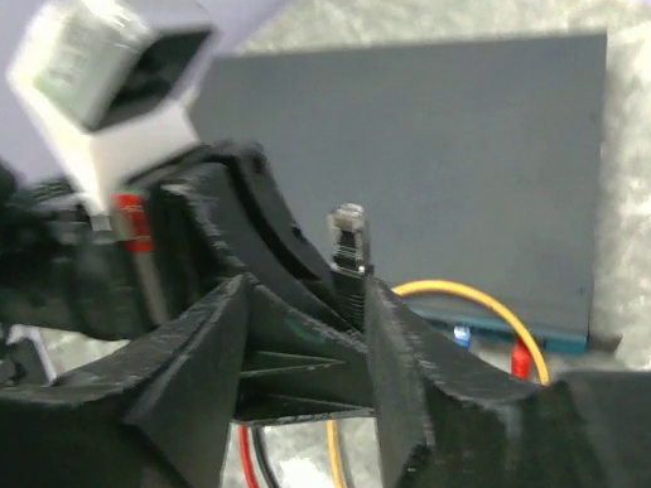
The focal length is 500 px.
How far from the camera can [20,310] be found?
201 millimetres

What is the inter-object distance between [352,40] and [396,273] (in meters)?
0.349

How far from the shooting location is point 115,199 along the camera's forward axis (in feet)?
0.519

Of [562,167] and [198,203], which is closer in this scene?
[198,203]

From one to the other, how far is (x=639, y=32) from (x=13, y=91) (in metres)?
0.693

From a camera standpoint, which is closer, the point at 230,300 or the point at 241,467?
the point at 230,300

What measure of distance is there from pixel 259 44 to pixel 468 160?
388 mm

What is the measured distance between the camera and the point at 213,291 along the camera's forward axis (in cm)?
13.0

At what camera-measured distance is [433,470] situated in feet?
0.199

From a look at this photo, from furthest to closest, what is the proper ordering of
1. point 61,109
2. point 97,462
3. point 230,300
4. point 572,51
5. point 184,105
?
point 184,105
point 572,51
point 61,109
point 230,300
point 97,462

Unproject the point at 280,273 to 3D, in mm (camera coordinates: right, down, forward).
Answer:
(-16, 10, 177)

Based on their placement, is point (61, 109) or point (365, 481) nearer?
point (61, 109)

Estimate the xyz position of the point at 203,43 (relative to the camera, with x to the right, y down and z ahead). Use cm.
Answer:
(-4.1, -6.7, 16.4)

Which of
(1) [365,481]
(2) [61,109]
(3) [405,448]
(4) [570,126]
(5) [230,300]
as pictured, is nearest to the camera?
(3) [405,448]

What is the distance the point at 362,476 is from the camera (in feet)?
1.267

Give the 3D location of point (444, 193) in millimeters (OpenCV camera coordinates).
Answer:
(101, -43, 422)

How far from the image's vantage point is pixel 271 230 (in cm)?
18.3

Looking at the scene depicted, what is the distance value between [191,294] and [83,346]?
440 millimetres

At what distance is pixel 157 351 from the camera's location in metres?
0.090

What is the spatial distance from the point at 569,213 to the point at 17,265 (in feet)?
1.178

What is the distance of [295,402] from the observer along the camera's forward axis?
195mm

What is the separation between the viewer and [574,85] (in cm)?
42.4

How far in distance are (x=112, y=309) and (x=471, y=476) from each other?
0.153m
